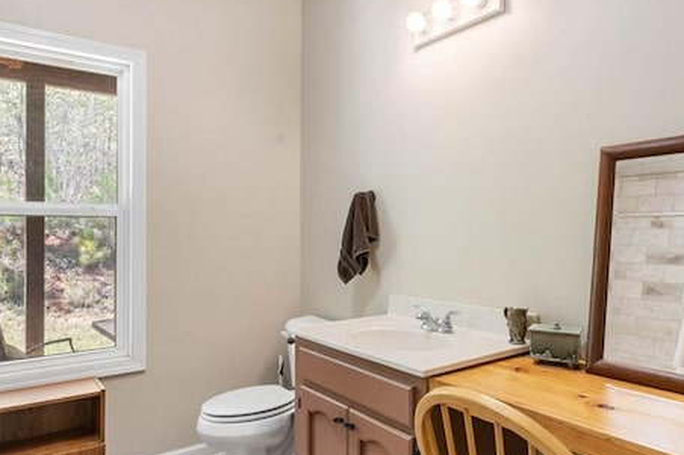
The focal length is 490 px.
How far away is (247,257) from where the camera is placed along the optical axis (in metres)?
2.90

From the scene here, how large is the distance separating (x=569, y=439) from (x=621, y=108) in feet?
3.39

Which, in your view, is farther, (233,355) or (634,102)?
(233,355)

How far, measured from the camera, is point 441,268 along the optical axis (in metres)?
2.11

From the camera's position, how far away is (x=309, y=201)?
9.86 feet

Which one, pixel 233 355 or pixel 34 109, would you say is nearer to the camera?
pixel 34 109

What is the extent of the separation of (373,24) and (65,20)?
4.86 feet

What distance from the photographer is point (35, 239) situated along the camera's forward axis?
7.85 ft

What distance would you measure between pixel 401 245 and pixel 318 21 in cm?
151

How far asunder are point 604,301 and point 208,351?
208 cm

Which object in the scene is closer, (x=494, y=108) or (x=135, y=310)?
(x=494, y=108)

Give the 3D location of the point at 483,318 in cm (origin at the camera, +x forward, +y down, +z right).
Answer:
(190, 36, 56)

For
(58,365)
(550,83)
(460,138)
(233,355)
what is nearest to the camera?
(550,83)

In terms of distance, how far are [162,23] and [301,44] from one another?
83 centimetres

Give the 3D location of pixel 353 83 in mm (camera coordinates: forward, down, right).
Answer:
(2620, -772, 65)

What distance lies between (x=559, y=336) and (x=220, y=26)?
2.40m

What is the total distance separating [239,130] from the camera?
9.40 ft

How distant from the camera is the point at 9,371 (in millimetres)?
2280

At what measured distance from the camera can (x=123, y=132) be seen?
2.59 metres

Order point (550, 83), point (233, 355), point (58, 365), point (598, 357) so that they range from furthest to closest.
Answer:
point (233, 355), point (58, 365), point (550, 83), point (598, 357)

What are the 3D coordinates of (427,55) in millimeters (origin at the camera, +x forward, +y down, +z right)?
(2155, -766, 383)

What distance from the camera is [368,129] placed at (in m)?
2.52

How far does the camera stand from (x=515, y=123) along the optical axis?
5.95 feet
